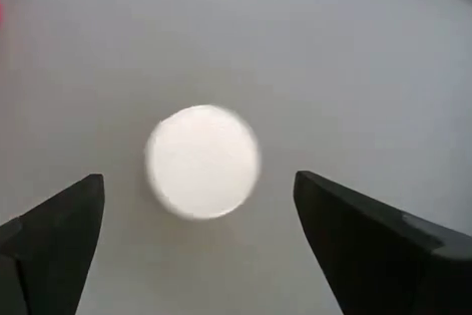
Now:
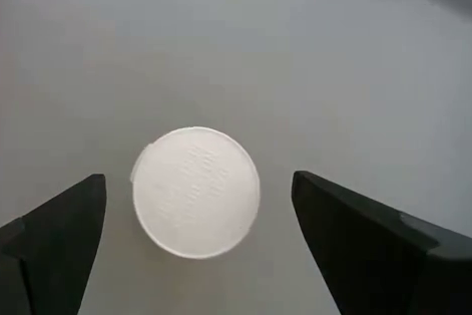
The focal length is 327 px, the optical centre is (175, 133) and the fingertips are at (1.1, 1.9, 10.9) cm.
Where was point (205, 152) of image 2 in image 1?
[216, 130]
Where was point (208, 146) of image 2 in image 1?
[219, 123]
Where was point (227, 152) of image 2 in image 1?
[235, 130]
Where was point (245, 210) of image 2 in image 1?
[247, 182]
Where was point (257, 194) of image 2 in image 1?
[257, 169]
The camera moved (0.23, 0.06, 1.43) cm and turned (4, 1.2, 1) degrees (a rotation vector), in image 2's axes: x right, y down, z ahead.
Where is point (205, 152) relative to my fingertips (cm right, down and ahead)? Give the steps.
Match in image 1: (216, 130)
Lens distortion: small
Corrected for the turn = (216, 130) rotated by (-4, -1.2, -1) degrees = (209, 152)
Parallax in x = 209 - 205 = 4 px, too small to triangulate
Depth by eye: about 12.1 cm
Right of the camera = (x - centre x) * depth / focal length = (205 - 175) * 12.1 / 327 = 1.1 cm
Down from the camera = (y - centre y) * depth / focal length = (152 - 133) * 12.1 / 327 = 0.7 cm
From the fingertips = (right, down, depth) - fingertips = (1.1, 0.7, 12.1) - (1.1, 1.9, 10.9) = (0.0, -1.2, 1.2) cm
Between the fingers? no
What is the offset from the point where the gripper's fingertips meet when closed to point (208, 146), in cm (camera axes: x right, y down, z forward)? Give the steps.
Match in image 1: (219, 123)
Lens distortion: small
Corrected for the turn = (219, 123) rotated by (-4, -1.2, -1) degrees = (212, 145)
Parallax in x = 212 - 208 = 4 px, too small to triangulate
Depth by eye: about 12.2 cm
Right of the camera = (x - centre x) * depth / focal length = (208 - 175) * 12.2 / 327 = 1.2 cm
Down from the camera = (y - centre y) * depth / focal length = (146 - 133) * 12.2 / 327 = 0.5 cm
From the fingertips = (right, down, depth) - fingertips = (1.2, 0.5, 12.2) - (1.1, 1.9, 10.9) = (0.1, -1.4, 1.3) cm
Between the fingers? no
